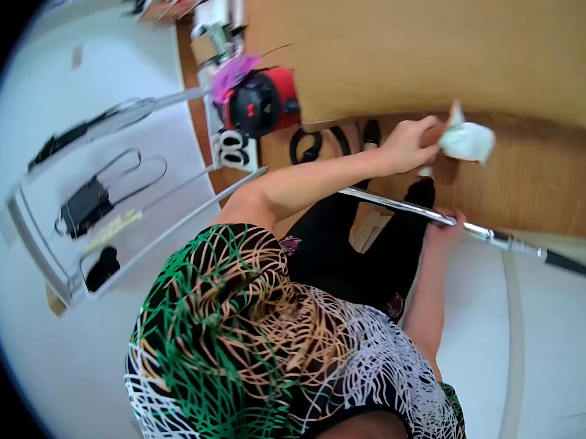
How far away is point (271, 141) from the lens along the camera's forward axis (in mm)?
1467

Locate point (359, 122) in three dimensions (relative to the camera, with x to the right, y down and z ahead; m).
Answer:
(0.304, -0.466, 1.000)

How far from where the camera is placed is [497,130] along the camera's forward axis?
25.48 inches

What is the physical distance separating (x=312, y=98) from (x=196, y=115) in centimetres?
132.0

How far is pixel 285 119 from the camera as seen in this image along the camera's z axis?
0.911 meters

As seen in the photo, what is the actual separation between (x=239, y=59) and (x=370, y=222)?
3.424 feet

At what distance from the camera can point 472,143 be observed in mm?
276

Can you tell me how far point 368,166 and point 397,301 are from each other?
340 mm

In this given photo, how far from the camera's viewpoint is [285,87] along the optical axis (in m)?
0.835

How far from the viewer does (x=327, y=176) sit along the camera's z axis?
1.107ft

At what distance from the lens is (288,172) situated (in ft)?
1.139

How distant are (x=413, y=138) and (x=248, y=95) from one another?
70.2 cm

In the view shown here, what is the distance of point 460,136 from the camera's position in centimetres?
27.4

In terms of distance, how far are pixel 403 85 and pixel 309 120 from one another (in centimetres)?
29.9

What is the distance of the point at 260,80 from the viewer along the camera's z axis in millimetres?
848

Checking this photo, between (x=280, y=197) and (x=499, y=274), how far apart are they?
0.932m

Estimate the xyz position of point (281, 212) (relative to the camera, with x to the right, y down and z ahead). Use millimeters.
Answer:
(-18, -11, 357)

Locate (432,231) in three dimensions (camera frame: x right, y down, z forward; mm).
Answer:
(319, 29, 466)
